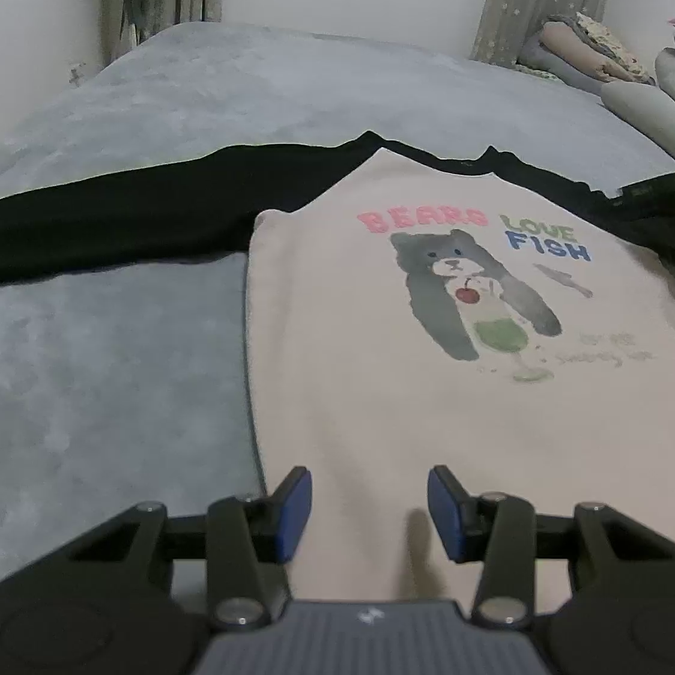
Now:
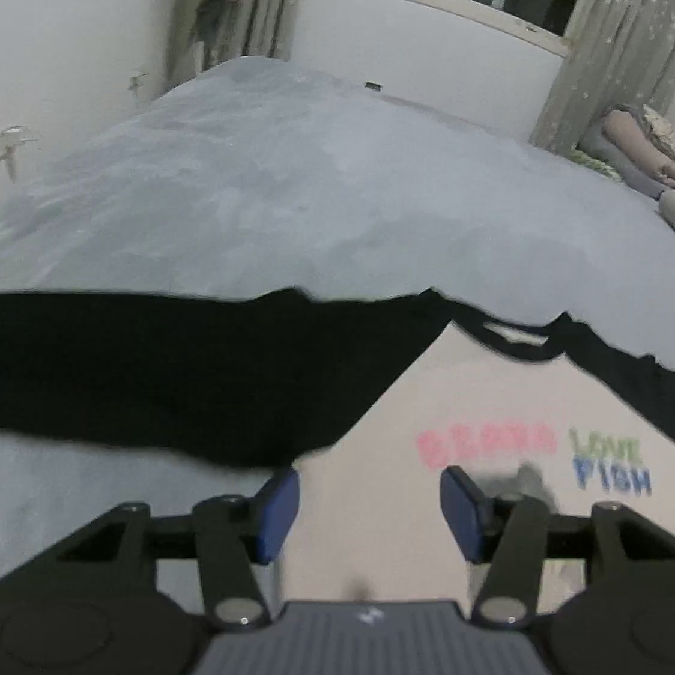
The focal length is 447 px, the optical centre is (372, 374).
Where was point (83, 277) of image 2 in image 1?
[60, 177]
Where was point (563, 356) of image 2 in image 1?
[491, 174]
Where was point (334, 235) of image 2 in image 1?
[273, 123]
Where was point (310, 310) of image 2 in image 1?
[253, 153]
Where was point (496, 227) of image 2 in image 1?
[425, 108]
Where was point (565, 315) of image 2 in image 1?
[491, 148]
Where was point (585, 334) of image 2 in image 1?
[511, 160]
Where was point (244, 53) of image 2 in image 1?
[176, 22]
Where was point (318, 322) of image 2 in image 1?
[260, 164]
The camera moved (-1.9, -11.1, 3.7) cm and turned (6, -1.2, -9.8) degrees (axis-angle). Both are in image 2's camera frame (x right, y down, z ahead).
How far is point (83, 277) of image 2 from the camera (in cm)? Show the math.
Match in image 1: (60, 177)
Lens distortion: too large to triangulate
Estimated depth ≈ 27.9 cm
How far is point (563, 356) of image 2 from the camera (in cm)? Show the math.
Match in image 1: (491, 174)
Lens distortion: too large to triangulate
Estimated depth ≈ 37.9 cm
